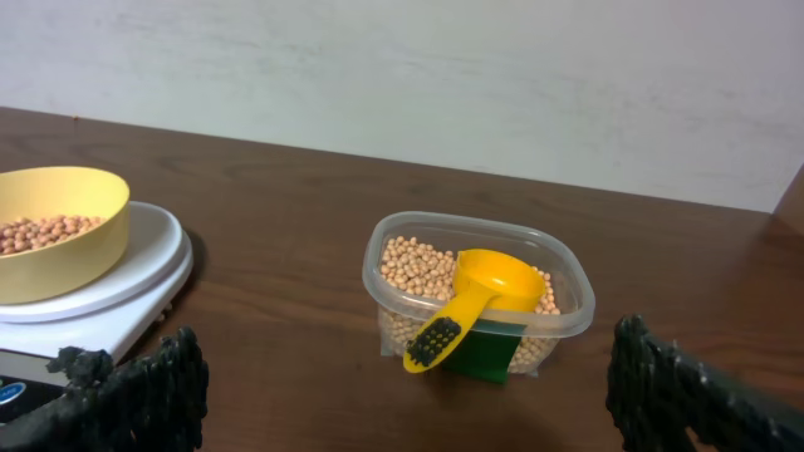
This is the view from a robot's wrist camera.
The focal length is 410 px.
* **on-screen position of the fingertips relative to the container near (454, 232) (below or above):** below
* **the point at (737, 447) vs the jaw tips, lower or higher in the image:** lower
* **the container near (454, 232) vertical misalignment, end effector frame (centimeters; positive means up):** -8
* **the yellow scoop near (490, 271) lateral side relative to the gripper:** right
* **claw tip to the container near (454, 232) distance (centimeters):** 26
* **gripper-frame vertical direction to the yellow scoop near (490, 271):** down
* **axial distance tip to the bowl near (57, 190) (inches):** 9
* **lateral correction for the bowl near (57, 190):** left
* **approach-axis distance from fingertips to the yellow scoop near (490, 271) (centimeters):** 19
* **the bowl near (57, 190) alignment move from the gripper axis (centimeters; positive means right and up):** (-27, -4)
